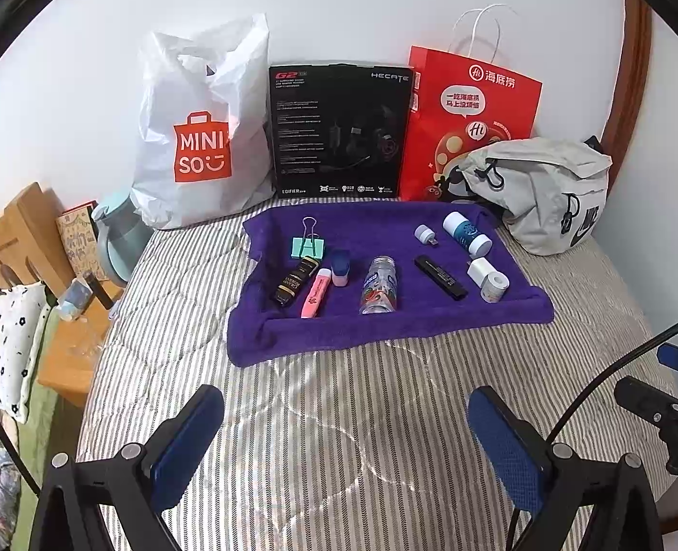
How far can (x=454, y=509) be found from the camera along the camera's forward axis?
182mm

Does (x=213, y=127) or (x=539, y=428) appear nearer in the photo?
(x=539, y=428)

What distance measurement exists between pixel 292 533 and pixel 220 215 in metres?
0.445

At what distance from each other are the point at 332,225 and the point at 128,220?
0.375m

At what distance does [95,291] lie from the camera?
1.659 feet

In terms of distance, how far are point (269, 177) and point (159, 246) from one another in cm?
21.7

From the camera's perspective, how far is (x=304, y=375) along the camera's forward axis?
0.280 metres

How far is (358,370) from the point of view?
28.5cm

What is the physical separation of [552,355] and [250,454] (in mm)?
360

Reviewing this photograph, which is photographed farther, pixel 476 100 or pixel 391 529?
pixel 476 100

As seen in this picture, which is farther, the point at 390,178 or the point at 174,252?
the point at 390,178

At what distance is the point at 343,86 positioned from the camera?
1.212ft

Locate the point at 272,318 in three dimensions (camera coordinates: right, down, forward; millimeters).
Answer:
(-66, 41, 284)

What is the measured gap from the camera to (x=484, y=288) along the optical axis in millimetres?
341

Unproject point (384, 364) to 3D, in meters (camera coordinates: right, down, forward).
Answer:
(0.046, 0.091, 0.291)

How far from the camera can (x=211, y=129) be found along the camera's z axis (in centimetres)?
33.8

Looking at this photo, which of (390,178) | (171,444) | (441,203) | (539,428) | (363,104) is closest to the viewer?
(171,444)

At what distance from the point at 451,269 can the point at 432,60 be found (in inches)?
11.98

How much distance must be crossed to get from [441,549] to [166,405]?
30.0cm

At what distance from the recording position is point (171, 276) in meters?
0.377

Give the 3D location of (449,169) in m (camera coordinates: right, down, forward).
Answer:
(0.181, -0.180, 0.447)

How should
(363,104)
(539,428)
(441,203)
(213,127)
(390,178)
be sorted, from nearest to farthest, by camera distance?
1. (539,428)
2. (213,127)
3. (363,104)
4. (441,203)
5. (390,178)

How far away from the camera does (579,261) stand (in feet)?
1.389
